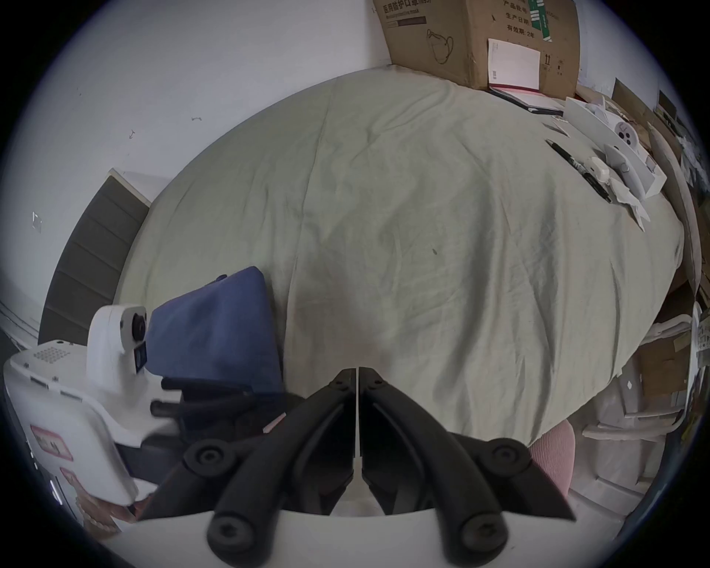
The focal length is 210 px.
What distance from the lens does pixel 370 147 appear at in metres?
0.264

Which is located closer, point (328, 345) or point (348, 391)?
point (348, 391)

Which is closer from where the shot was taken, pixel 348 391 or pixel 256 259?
pixel 348 391

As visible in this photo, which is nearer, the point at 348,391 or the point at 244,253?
the point at 348,391

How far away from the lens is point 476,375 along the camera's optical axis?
126 millimetres

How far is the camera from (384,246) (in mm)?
190

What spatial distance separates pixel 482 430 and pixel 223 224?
410 mm

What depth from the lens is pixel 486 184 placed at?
18.7 cm

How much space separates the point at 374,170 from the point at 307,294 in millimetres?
174

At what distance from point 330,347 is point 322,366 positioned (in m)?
0.018

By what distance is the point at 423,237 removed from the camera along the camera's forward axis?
0.183 meters

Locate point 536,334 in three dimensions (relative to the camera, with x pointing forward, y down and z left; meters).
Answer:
(0.120, 0.039, -0.142)

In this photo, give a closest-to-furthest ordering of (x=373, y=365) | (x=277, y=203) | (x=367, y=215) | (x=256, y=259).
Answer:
1. (x=373, y=365)
2. (x=367, y=215)
3. (x=256, y=259)
4. (x=277, y=203)

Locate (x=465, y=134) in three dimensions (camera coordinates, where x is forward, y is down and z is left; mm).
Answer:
(232, -224, -165)

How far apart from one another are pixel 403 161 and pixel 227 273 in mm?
269

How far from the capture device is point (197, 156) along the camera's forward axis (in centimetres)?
70.8

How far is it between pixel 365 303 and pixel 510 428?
0.156 meters

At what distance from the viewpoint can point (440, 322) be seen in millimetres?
150

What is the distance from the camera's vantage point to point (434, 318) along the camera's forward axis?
153mm

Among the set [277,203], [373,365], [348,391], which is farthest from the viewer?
[277,203]

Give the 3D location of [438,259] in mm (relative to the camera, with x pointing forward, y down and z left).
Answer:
(171, -21, -71)

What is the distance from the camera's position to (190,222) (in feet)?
1.157

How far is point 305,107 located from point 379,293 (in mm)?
614
